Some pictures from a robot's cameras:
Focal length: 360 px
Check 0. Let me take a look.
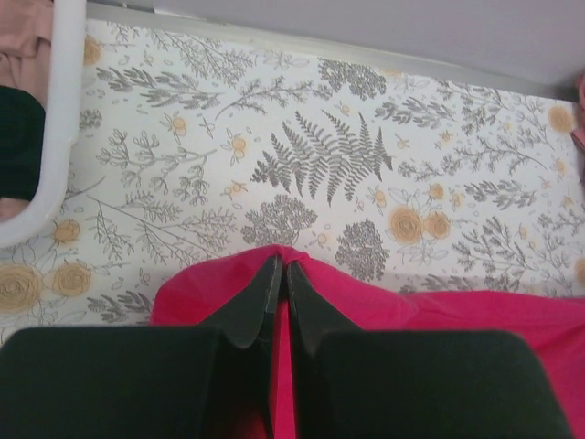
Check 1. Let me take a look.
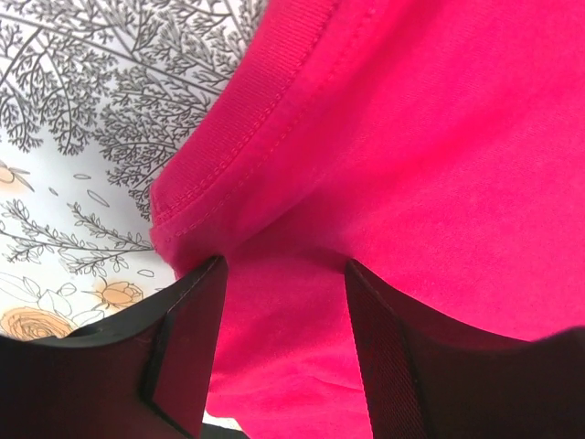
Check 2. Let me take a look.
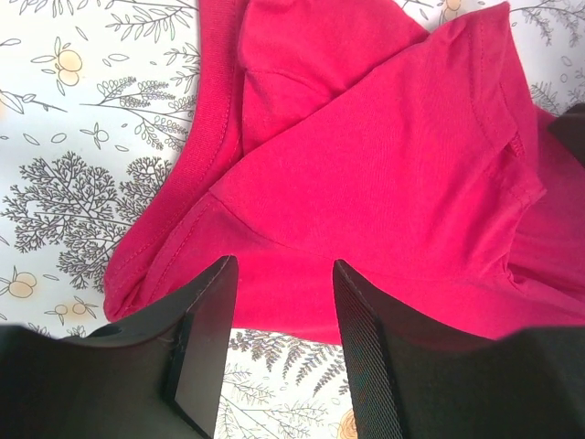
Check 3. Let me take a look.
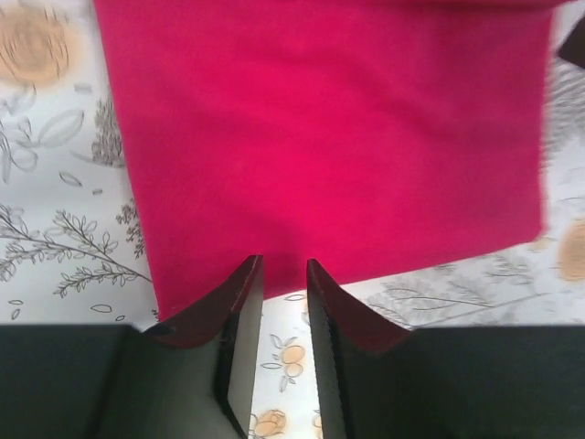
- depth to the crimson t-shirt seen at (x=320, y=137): 17cm
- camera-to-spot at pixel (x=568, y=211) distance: 23cm
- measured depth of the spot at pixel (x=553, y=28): 20cm
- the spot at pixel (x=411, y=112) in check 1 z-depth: 11cm
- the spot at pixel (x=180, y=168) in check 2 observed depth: 19cm
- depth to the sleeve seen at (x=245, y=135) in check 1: 11cm
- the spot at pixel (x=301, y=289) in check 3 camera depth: 19cm
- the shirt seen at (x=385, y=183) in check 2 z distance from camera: 22cm
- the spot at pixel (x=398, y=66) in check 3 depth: 18cm
